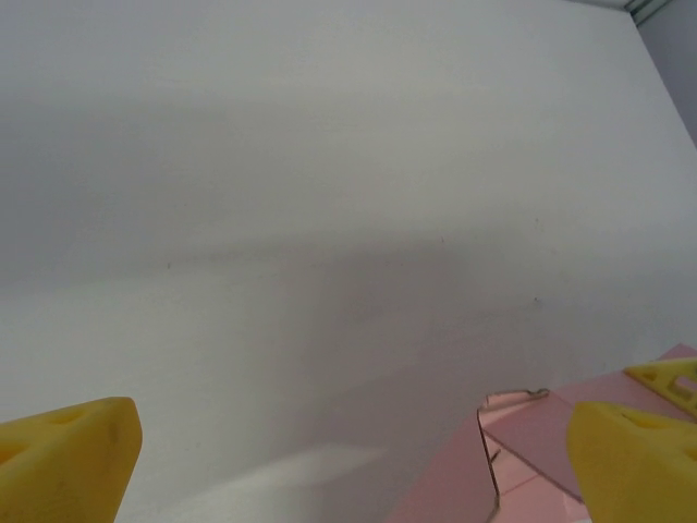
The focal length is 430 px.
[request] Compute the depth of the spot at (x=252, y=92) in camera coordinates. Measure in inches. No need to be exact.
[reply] 12
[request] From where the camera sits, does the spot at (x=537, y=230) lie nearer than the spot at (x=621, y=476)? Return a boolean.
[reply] false
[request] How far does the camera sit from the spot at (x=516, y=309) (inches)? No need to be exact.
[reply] 13
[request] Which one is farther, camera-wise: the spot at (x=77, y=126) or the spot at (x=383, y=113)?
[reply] spot at (x=383, y=113)
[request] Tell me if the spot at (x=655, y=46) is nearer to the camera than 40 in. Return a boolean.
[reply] true
